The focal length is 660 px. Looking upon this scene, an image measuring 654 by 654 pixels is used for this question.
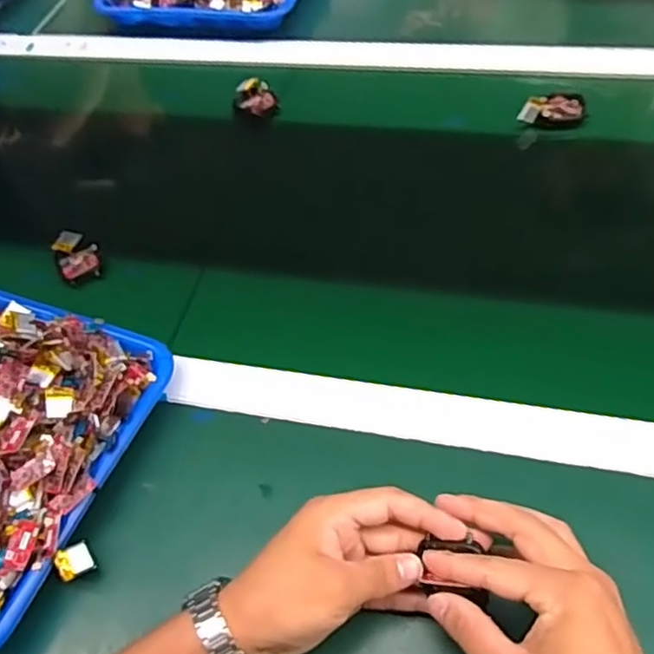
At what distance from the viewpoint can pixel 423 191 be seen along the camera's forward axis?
0.84 metres

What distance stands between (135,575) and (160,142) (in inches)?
41.90

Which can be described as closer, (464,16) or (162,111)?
(464,16)

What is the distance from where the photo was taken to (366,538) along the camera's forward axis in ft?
1.18

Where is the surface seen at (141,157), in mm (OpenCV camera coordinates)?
(-359, -320, 1323)

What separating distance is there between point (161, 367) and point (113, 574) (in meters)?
0.15

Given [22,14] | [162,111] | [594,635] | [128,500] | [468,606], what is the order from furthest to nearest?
[162,111] > [22,14] > [128,500] > [468,606] > [594,635]

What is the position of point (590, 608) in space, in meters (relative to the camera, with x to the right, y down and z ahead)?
(0.119, 0.128, 0.283)

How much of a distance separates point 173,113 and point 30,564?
105.3cm

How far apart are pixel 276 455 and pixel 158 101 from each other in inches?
38.27

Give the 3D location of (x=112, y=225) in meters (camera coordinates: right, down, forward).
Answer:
(-0.400, -0.183, 1.253)

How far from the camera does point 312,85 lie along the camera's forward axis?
692 millimetres

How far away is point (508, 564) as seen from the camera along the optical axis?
31.2 centimetres

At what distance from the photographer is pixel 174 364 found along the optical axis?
0.50 metres

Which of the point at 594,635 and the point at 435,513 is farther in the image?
the point at 435,513

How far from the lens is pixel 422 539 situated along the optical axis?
0.35 meters

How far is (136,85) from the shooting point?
119.2 cm

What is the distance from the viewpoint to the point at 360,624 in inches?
14.65

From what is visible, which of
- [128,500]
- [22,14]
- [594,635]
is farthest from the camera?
[22,14]

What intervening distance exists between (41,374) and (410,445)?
0.879 ft

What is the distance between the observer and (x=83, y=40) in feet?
2.66

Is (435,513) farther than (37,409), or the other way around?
(37,409)

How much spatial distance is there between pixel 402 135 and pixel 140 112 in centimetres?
63.5
